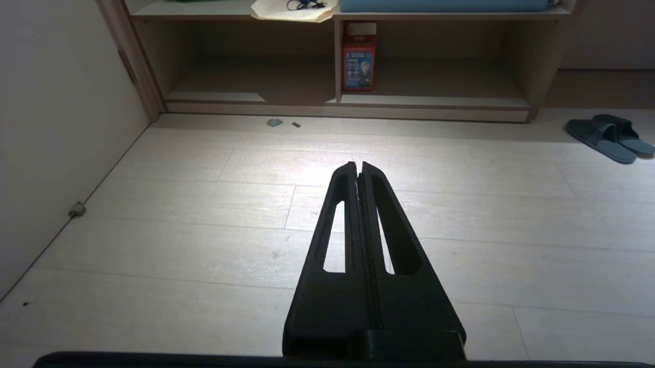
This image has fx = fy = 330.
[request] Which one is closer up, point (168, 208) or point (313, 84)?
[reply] It's point (168, 208).
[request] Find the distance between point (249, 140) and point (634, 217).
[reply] I get 1313mm.
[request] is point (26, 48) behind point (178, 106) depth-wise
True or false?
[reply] False.
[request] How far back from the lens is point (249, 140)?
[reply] The depth is 1335mm.
